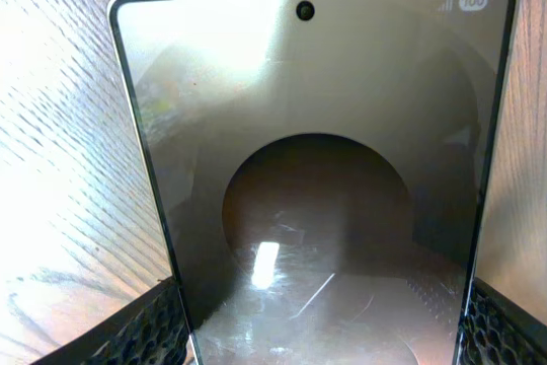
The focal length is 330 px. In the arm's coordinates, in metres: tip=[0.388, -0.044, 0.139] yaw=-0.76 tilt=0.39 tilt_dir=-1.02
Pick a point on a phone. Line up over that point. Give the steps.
Phone: pixel (316, 102)
Going straight down, the gripper lands at: (314, 299)
Error right in the picture ~ 0.002 m
Error up in the picture ~ 0.056 m
Picture right, in the arm's axes = (cos(yaw), sin(yaw)) = (cos(-0.76), sin(-0.76)) = (0.725, -0.689)
Picture up, in the arm's axes = (-sin(yaw), cos(yaw)) = (0.689, 0.725)
Move = error right * picture right + error up * picture up = 0.002 * (0.725, -0.689) + 0.056 * (0.689, 0.725) = (0.040, 0.039) m
Goal = tip + move = (0.388, -0.044) + (0.040, 0.039) = (0.428, -0.005) m
Length of the move = sqrt(0.040**2 + 0.039**2) = 0.056 m
Lined up already (within 0.02 m)? 0.056 >= 0.02, so no
